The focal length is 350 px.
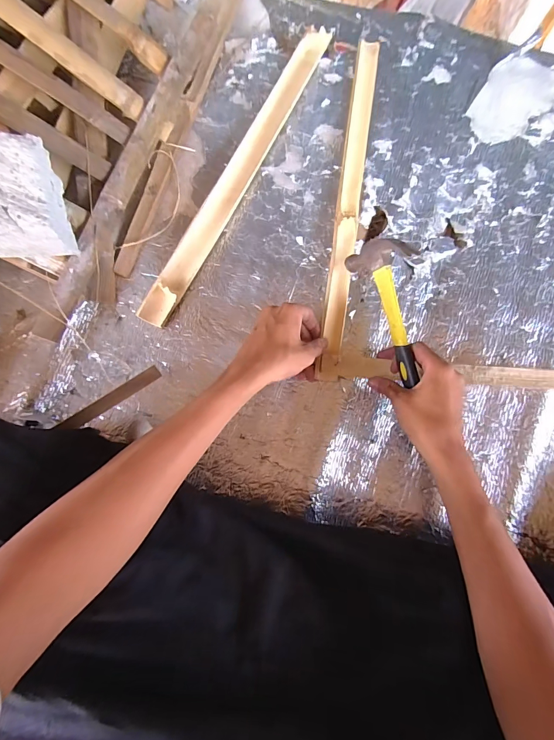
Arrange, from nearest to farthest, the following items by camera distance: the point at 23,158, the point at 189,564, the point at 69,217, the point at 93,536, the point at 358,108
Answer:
the point at 93,536, the point at 189,564, the point at 23,158, the point at 69,217, the point at 358,108

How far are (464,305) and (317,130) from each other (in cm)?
34.1

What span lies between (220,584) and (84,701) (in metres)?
0.12

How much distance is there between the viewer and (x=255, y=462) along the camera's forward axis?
46.4 cm

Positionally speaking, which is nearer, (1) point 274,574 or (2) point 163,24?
(1) point 274,574

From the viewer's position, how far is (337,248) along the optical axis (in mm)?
487

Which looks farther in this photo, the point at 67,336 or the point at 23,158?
the point at 67,336

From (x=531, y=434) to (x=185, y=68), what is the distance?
2.273 ft

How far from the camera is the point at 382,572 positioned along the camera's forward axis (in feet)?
1.12

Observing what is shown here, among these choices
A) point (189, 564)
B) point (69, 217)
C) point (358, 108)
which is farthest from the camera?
point (358, 108)

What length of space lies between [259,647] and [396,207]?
1.829ft

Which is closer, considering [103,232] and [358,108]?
[103,232]

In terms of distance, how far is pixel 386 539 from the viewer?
1.161 feet

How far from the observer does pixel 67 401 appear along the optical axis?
0.48 metres

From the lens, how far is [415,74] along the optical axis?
1.744ft

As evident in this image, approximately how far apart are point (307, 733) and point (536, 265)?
59.0cm

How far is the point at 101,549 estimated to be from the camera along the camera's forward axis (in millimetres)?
267

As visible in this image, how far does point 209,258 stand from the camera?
1.644ft

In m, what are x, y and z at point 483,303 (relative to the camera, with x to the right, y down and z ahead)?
(0.286, -0.092, 0.480)

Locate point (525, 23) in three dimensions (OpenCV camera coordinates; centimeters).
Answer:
(68.4, -95.1, 95.5)

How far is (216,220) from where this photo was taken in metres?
0.50

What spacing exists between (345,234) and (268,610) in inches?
17.98

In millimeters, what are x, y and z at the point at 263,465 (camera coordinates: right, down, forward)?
(-18, 127, 463)
